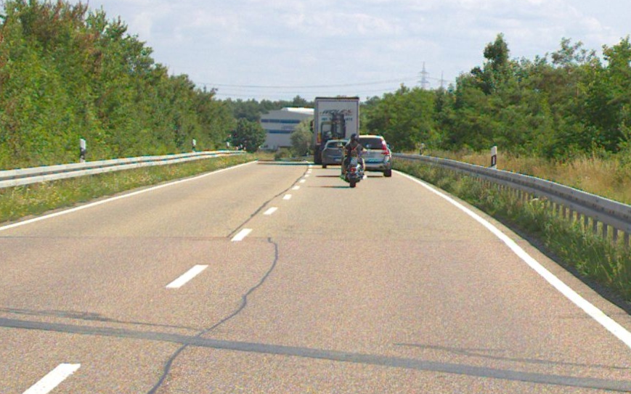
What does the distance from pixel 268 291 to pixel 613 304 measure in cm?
348

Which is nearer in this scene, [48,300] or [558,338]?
[558,338]

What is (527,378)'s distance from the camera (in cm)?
1588

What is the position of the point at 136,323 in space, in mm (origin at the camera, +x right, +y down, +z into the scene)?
(-1437, 1009, 20124)

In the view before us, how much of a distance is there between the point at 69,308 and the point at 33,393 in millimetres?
7193

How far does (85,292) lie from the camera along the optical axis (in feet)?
78.3

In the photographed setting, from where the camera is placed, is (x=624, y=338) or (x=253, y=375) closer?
(x=253, y=375)

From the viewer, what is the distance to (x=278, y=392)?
14804 mm

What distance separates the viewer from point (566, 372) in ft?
53.1

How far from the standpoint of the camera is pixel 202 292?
24207 millimetres

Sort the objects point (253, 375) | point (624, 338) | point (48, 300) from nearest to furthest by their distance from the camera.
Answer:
point (253, 375) < point (624, 338) < point (48, 300)

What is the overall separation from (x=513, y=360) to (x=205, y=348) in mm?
2231

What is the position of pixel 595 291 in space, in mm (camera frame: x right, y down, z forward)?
(2828, 948, 25025)

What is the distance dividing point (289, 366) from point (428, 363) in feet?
3.32

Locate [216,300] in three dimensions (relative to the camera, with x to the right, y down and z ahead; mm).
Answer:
(-917, 951, 22960)

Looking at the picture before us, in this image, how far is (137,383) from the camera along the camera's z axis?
1525 centimetres

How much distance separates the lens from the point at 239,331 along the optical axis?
63.9 ft

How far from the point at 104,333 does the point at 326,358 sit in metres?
2.65

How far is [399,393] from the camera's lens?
14.8 m

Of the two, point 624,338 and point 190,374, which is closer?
point 190,374

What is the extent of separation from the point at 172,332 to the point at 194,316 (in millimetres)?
1722

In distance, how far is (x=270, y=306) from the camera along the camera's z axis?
870 inches

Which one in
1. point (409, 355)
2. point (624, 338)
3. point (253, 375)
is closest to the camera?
point (253, 375)
